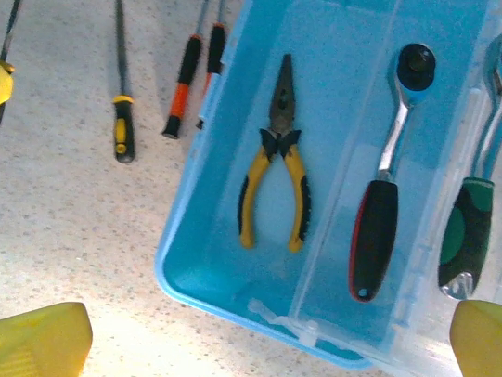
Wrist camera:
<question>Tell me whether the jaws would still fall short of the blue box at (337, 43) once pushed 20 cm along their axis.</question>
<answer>Yes.</answer>
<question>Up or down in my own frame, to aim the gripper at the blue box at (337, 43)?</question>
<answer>Up.</answer>
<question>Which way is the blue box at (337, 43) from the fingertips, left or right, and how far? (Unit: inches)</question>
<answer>2.3 in right.</answer>
